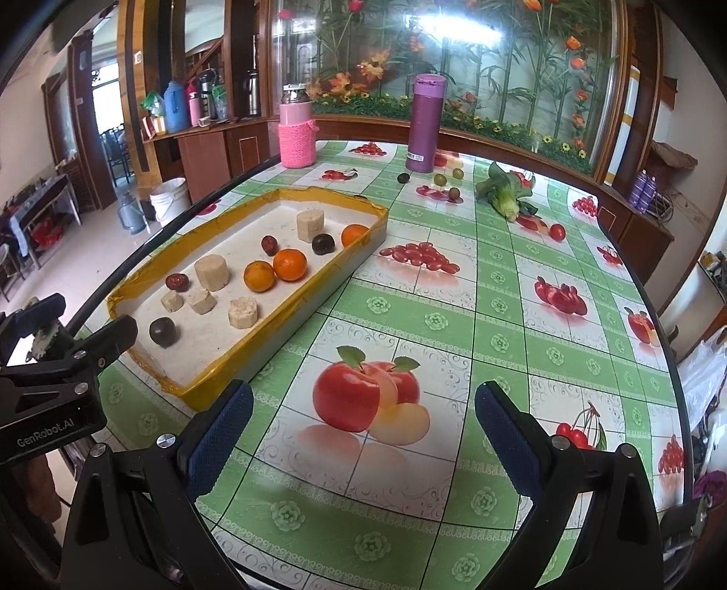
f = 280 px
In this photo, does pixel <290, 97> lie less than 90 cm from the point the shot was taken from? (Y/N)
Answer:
Y
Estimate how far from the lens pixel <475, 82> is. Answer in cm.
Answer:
approximately 92.9 cm
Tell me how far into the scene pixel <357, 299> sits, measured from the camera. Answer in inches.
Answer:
approximately 10.8 in
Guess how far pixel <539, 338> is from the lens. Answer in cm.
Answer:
approximately 24.8 cm
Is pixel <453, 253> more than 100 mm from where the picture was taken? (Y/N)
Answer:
Y
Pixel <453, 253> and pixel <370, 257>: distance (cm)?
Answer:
approximately 10.8 cm
